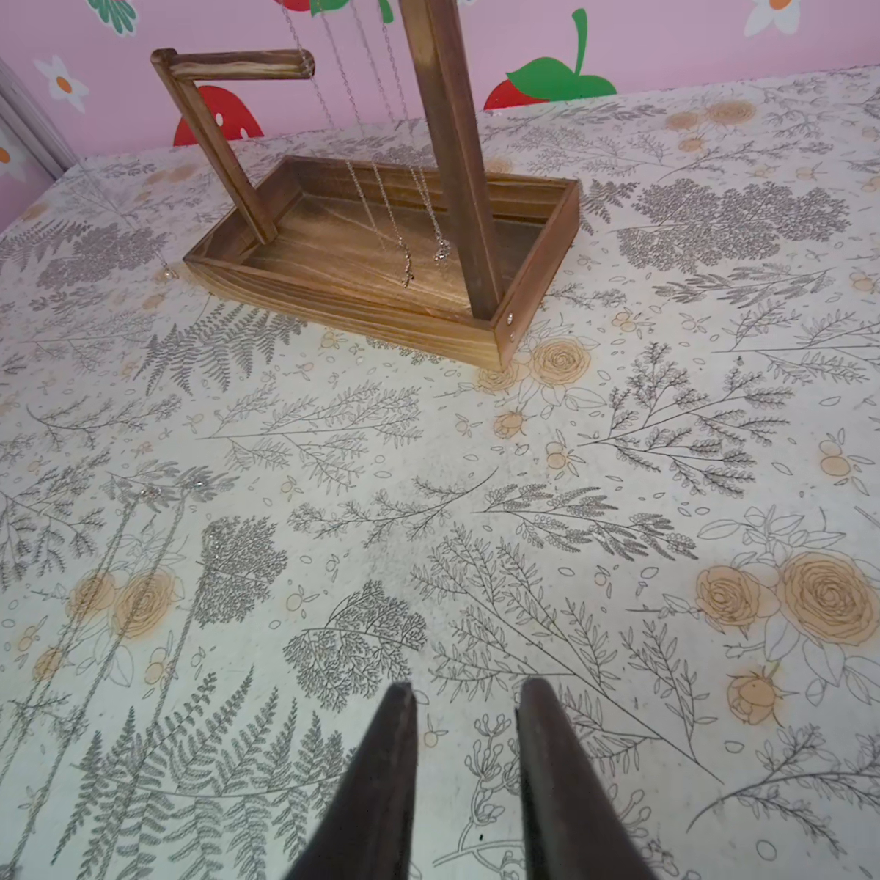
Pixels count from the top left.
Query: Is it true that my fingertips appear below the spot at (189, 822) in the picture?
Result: no
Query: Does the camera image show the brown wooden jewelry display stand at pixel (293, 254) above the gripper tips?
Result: yes
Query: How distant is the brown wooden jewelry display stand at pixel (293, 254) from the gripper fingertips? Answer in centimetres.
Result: 44.4
